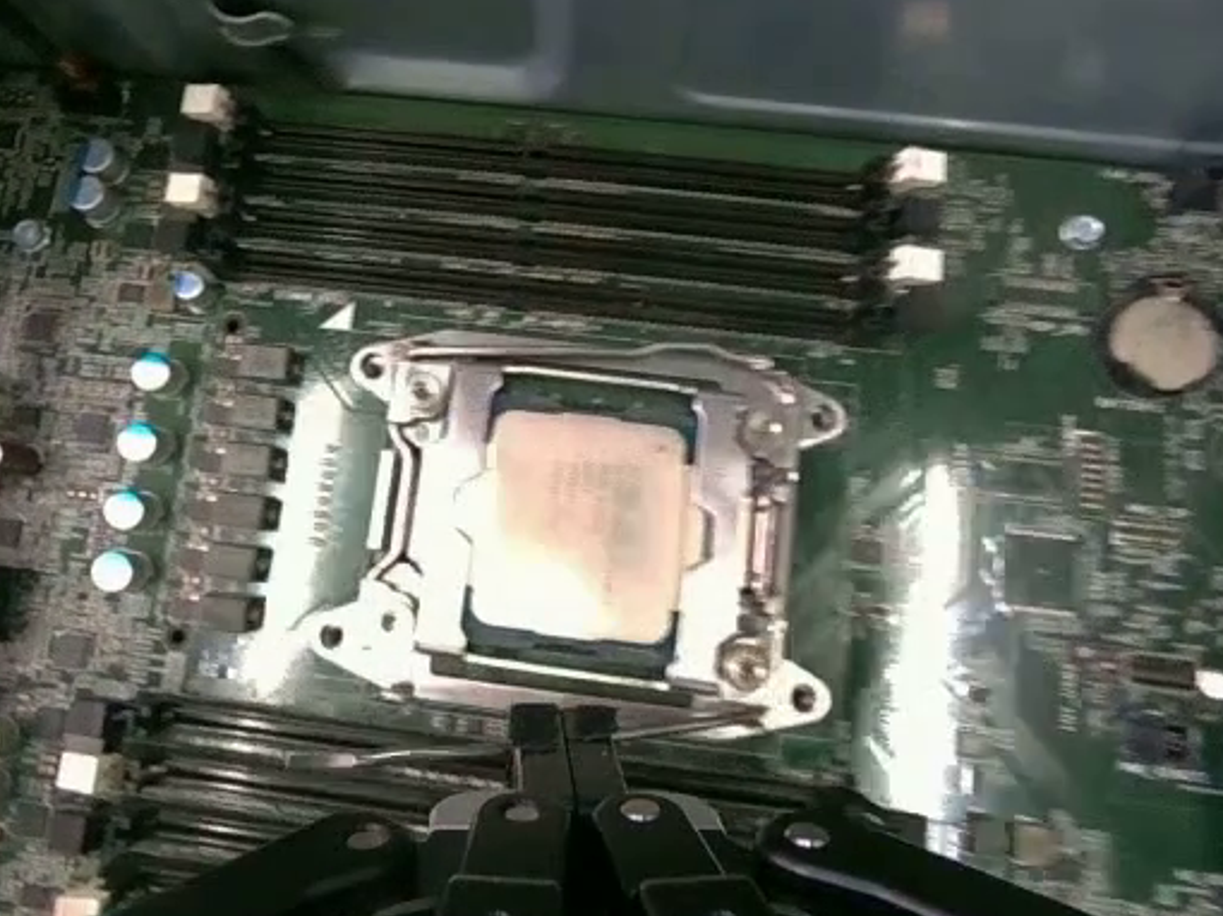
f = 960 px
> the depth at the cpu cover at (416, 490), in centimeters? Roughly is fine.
19 cm
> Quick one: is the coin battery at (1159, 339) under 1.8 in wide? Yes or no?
yes
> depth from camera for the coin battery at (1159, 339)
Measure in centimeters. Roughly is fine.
19 cm
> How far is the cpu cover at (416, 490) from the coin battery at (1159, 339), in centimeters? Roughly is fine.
15 cm
